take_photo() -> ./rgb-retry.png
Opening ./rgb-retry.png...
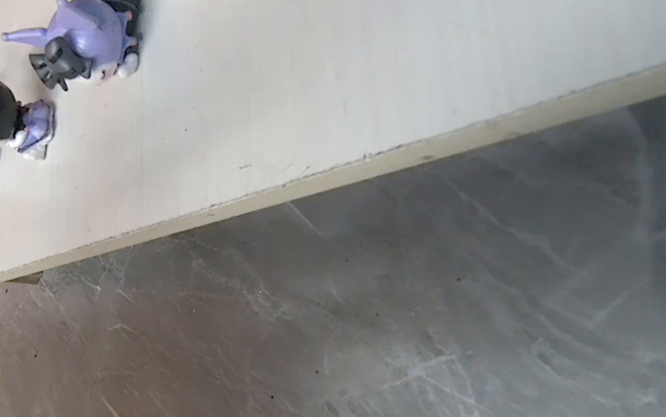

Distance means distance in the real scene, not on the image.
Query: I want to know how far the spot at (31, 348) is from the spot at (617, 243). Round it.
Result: 39 centimetres.
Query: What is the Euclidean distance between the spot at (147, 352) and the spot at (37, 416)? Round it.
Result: 15 centimetres.
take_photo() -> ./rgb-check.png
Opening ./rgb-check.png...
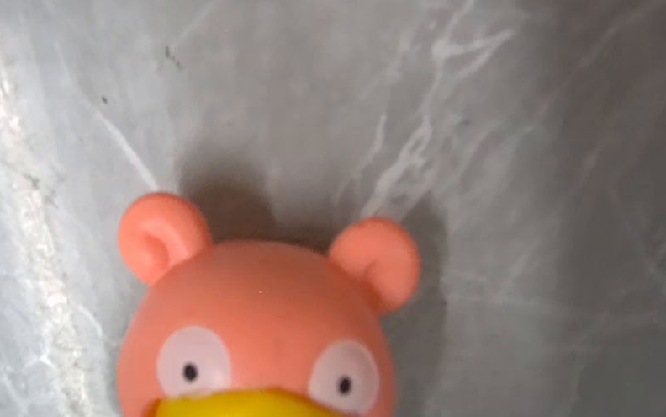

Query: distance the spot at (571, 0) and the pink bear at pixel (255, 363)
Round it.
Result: 7 centimetres.
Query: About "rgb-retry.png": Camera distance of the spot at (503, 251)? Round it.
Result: 21 centimetres.
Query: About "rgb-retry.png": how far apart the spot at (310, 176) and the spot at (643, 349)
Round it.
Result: 10 centimetres.
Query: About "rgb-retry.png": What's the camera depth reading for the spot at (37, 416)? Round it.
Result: 38 centimetres.
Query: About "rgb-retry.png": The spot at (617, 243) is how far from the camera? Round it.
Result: 19 centimetres.
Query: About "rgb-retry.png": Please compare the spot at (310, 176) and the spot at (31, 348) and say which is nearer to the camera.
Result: The spot at (310, 176).
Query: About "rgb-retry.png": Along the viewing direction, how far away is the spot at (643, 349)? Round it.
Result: 18 centimetres.
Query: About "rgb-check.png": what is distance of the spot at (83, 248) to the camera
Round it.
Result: 10 centimetres.
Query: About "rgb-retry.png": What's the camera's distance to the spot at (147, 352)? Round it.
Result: 31 centimetres.
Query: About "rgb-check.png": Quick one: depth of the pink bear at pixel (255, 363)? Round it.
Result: 7 centimetres.
